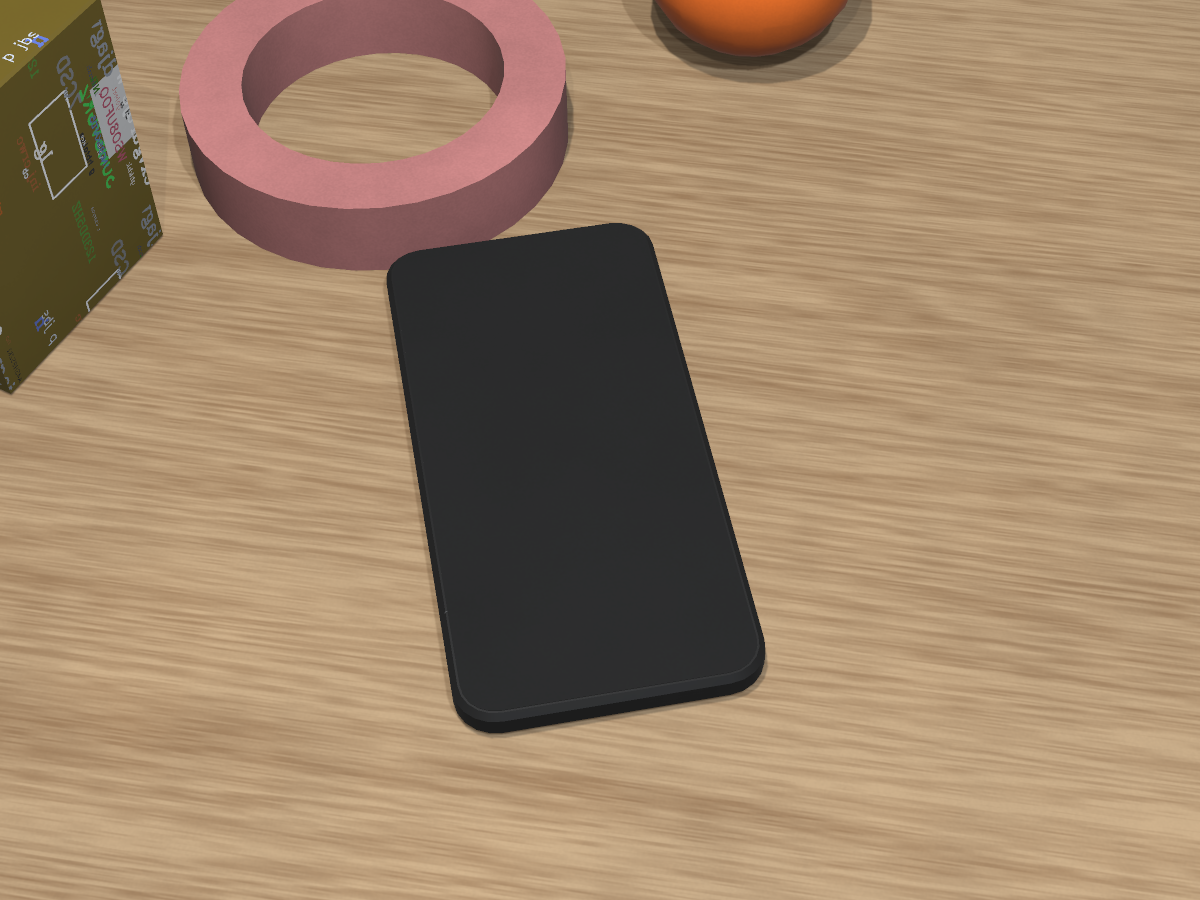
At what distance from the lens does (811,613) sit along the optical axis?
47.6cm

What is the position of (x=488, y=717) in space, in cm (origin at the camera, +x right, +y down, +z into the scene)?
(-2.6, 6.1, 45.1)

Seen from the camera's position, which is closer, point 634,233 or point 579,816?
point 579,816

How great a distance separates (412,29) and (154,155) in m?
0.09

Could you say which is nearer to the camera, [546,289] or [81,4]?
[81,4]

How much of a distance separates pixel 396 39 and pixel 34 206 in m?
0.15

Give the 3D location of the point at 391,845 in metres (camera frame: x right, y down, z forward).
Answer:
(-0.047, 0.089, 0.439)

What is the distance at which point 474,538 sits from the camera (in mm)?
482

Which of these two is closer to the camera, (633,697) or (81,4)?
(633,697)

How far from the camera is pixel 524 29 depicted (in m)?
0.58

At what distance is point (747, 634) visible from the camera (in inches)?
18.23

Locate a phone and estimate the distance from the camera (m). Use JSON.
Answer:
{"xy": [567, 482], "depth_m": 0.492}

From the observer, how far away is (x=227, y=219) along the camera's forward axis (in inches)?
22.10

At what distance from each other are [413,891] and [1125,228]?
0.28m

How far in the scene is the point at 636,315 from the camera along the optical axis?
52.8 centimetres

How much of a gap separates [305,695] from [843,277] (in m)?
0.19

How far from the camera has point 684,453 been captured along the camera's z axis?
1.633ft

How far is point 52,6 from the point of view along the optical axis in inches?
19.36
